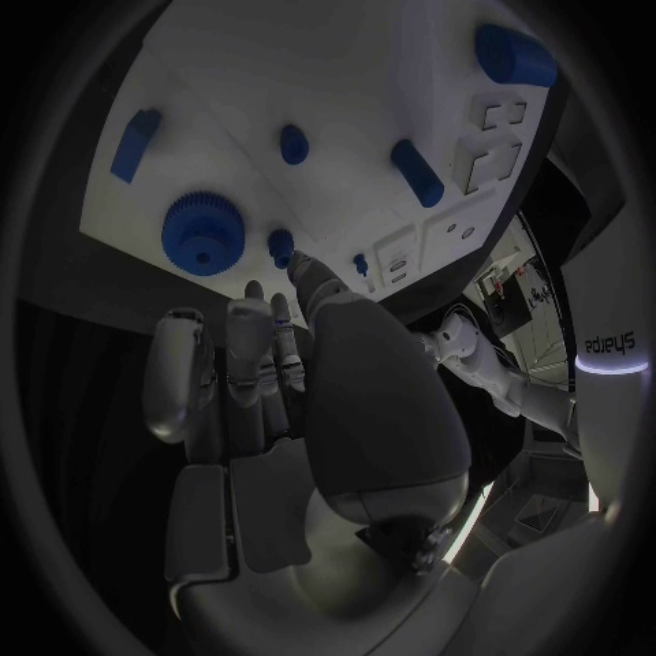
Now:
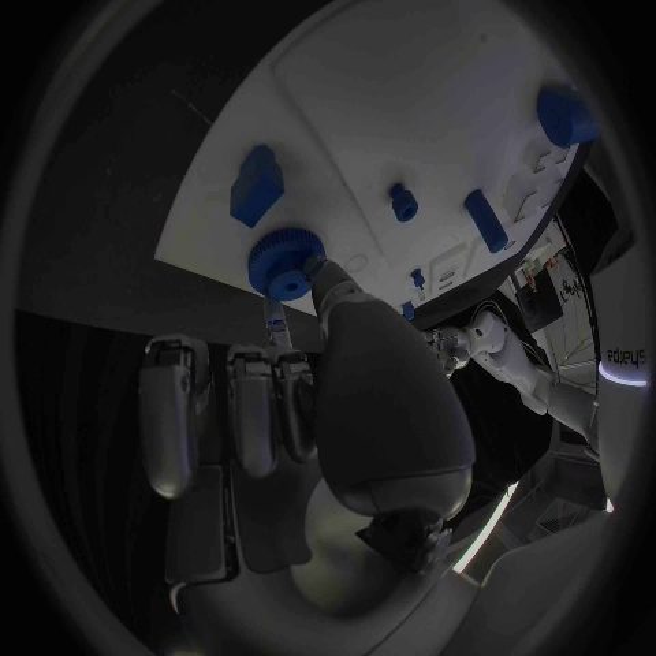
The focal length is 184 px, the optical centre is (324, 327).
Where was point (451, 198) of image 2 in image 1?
[372, 149]
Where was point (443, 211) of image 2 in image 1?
[366, 166]
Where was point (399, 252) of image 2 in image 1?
[321, 221]
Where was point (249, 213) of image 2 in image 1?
[126, 168]
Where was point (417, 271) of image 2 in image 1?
[360, 256]
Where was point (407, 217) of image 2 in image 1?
[297, 159]
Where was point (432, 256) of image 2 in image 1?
[375, 238]
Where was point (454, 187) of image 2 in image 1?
[372, 134]
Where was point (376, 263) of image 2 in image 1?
[303, 240]
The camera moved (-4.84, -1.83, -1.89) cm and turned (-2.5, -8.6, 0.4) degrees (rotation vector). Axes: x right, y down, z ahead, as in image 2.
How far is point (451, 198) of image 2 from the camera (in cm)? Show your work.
Same point in image 1: (372, 149)
Lens distortion: too large to triangulate
Depth by eye ≈ 10.0 cm
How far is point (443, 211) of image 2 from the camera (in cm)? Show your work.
Same point in image 1: (366, 166)
Lens distortion: too large to triangulate
Depth by eye ≈ 11.1 cm
